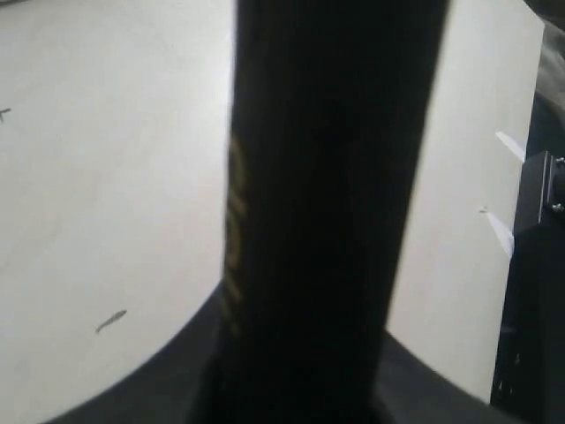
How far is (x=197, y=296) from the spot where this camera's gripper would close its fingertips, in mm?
101

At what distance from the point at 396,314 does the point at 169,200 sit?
0.514 ft

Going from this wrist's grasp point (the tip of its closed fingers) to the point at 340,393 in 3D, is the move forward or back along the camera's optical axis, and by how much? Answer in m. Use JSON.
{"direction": "back", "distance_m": 0.053}

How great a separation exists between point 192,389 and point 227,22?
278mm

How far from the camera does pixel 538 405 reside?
310 mm

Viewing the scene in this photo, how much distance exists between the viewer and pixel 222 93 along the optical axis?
27.2cm

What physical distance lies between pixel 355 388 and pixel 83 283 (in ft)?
0.500

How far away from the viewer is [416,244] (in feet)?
1.019

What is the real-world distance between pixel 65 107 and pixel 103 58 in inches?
1.54

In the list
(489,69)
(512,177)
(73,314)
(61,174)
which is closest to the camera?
(73,314)

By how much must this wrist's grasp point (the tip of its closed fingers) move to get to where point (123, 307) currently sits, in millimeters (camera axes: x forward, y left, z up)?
(71, 70, -18)

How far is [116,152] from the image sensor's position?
0.219 m

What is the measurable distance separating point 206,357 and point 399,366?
1.30 inches

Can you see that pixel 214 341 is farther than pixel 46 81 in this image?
No

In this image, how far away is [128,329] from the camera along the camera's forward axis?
18.8 centimetres

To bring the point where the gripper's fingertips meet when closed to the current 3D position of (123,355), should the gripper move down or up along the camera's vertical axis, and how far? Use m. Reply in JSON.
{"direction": "down", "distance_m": 0.036}

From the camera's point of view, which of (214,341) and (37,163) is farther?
(37,163)

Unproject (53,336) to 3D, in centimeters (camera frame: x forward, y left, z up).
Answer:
(17.3, 8.9, -5.7)

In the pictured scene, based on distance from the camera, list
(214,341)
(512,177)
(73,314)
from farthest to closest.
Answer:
(512,177)
(73,314)
(214,341)

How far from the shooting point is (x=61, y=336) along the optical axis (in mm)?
174

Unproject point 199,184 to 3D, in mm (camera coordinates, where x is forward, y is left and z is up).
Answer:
(236, 44, 4)

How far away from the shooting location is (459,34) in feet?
1.625

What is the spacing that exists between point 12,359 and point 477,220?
332 mm

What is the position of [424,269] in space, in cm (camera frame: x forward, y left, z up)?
(30.4, -10.0, -5.4)

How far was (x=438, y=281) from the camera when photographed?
307mm

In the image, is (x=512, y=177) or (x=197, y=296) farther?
(x=512, y=177)

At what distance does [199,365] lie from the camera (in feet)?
0.242
